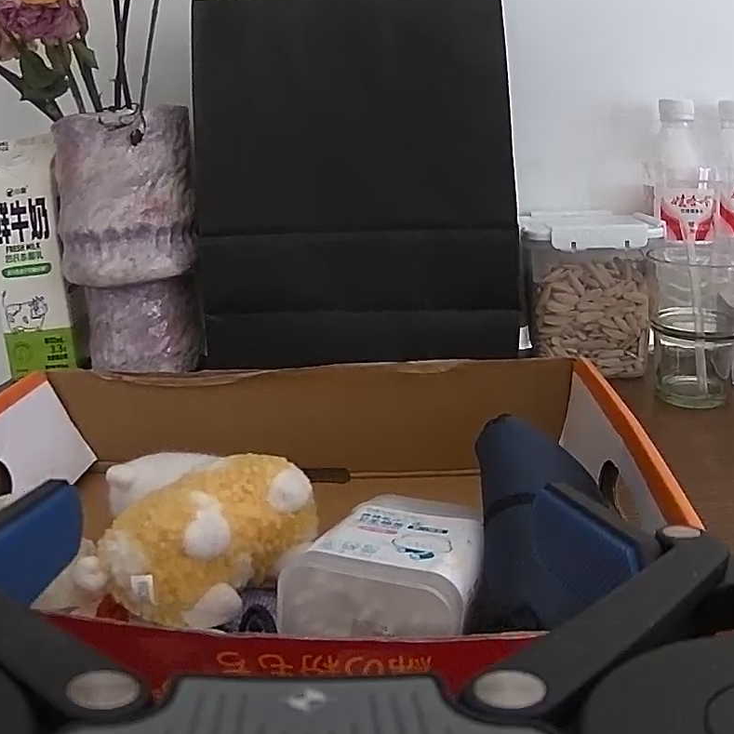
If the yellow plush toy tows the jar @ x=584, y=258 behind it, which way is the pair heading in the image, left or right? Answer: left
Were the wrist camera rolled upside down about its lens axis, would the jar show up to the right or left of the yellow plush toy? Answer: left
